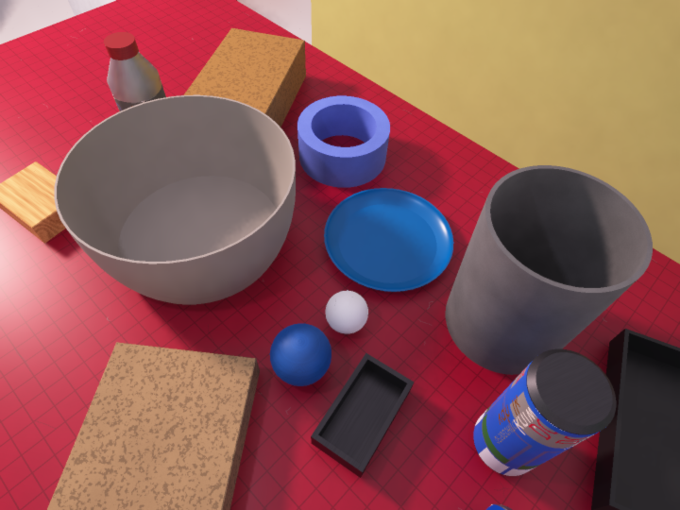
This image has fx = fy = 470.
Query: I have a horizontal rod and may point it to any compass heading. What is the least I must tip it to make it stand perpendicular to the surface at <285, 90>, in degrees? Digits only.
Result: 0
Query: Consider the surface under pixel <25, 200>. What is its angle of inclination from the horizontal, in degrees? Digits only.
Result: 0
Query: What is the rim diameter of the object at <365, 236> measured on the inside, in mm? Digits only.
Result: 133
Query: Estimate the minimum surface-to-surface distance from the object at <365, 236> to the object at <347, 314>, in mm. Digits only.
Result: 19
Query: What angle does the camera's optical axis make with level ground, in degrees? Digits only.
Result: 55
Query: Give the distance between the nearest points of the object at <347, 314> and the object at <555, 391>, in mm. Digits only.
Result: 125
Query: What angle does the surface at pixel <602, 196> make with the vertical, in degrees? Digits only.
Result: 0
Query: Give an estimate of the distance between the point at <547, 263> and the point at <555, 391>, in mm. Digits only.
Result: 189
